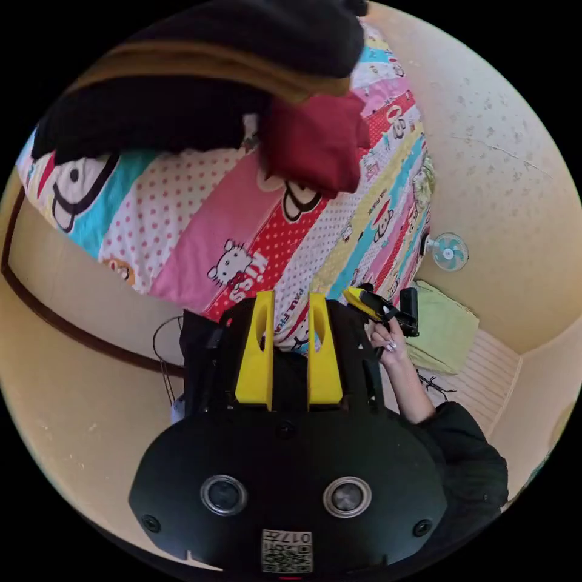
What is the distance between pixel (157, 389) and pixel (217, 173), measured point to point, in cm? Digits only.
Answer:
107.9
What is the distance between pixel (268, 271) and pixel (213, 188), measured point to point, in cm? Digits only.
Answer:
19.1
What is the distance between pixel (302, 259) and pixel (392, 245), measured point to point, in cm? Digits only.
Answer:
67.3
Camera distance of pixel (157, 389), in cm? Digits only.
Answer:
69.8
What's the depth of pixel (302, 259) in this frame, in cm? Digits only.
Answer:
41.5
Give the depth of pixel (213, 188) relative to the camera. Use cm. Digits only.
Answer:
22.7
depth from camera for pixel (217, 173)
Use cm. Digits only.
Answer:
21.9
Would pixel (268, 271) be farther from the viewpoint than pixel (392, 245)?
Answer:
No
